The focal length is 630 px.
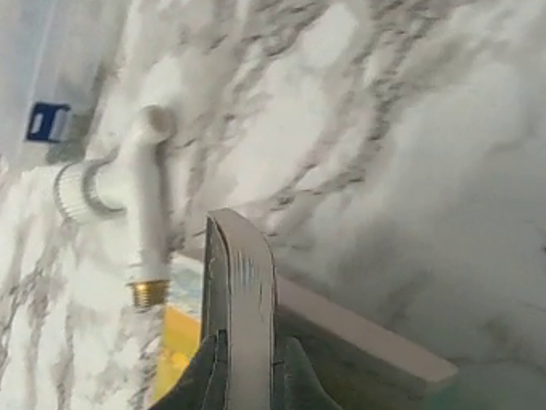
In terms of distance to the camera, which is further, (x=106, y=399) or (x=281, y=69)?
(x=106, y=399)

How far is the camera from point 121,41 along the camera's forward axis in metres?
0.402

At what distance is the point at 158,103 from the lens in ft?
1.224

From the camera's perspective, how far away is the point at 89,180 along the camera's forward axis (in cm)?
37.1

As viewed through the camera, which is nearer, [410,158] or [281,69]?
[410,158]

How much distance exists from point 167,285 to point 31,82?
0.500 feet

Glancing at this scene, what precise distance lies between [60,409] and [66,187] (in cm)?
19.8

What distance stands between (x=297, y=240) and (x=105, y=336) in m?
0.195

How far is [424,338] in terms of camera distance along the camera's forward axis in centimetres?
24.2

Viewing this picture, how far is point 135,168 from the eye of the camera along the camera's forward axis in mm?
355

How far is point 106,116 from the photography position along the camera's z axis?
0.414 meters

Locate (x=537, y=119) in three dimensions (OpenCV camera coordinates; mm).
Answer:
(88, -28, 212)

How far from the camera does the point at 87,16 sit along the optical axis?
380mm

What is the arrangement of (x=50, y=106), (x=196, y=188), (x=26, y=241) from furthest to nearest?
(x=26, y=241)
(x=50, y=106)
(x=196, y=188)

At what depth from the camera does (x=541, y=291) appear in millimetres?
209

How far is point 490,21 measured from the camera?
22.5 cm

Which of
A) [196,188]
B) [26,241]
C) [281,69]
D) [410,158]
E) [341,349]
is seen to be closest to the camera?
[341,349]

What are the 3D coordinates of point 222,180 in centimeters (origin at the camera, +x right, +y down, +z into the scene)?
(-2.6, -1.2, 33.0)

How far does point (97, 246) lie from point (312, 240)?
19.7 cm

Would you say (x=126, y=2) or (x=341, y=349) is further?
(x=126, y=2)

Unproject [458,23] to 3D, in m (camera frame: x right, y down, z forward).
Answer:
(0.067, -0.065, 0.234)

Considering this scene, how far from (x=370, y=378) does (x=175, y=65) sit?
22.8 centimetres

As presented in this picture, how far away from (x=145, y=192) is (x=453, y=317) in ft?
0.627
